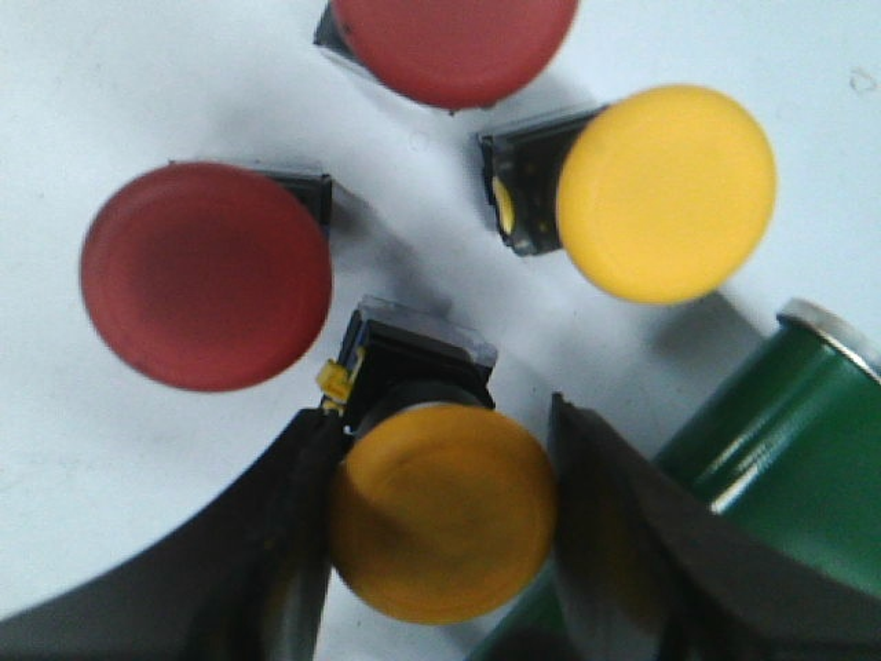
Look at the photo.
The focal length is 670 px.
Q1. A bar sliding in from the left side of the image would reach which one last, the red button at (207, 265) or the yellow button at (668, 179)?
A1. The yellow button

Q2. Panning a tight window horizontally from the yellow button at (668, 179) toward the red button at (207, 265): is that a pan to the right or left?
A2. Left

